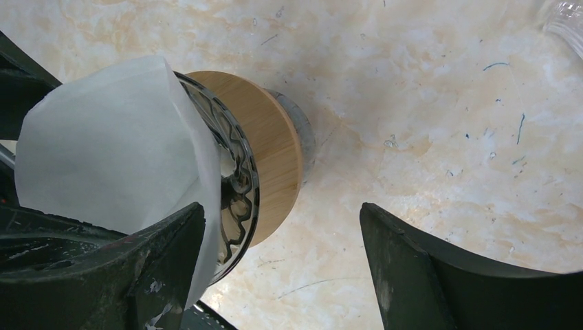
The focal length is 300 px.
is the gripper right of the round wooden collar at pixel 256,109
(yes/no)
Yes
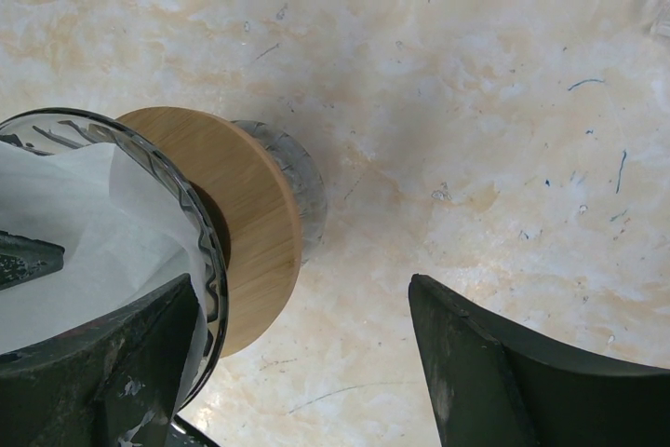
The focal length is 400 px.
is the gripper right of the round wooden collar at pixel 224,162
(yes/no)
Yes
